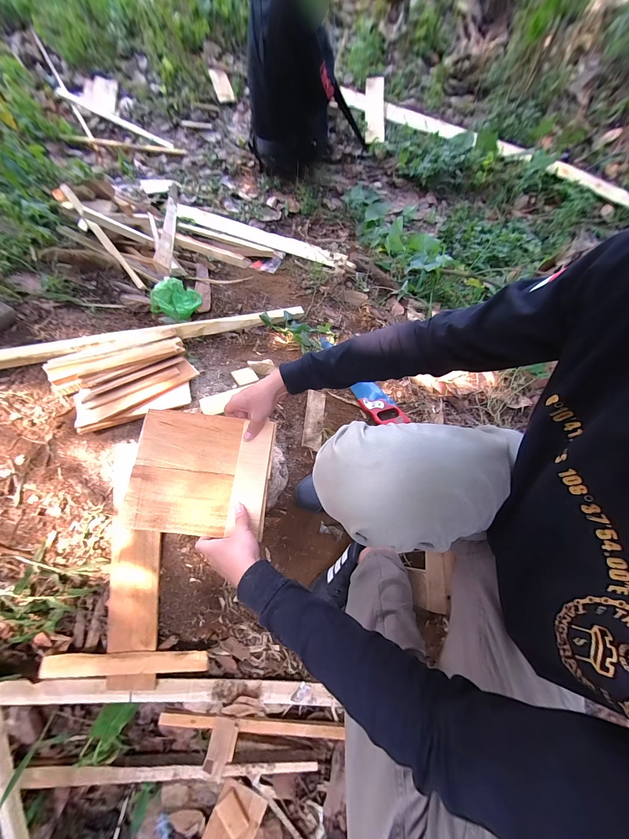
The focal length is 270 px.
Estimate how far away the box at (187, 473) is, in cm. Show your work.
Endpoints: (132, 468), (267, 484)
Physical size ≈ 24.4 cm
Size in pixels = sqrt((267 - 132)^2 + (484 - 468)^2) = 136 px
Depth = focal length * physical size / size in pixels = 270 * 24.4 / 136 = 48.4 cm
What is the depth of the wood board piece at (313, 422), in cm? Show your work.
Endpoints: (318, 391), (311, 450)
Physical size ≈ 16.0 cm
Size in pixels = sqrt((318 - 311)^2 + (450 - 391)^2) = 59 px
Depth = focal length * physical size / size in pixels = 270 * 16.0 / 59 = 73.2 cm
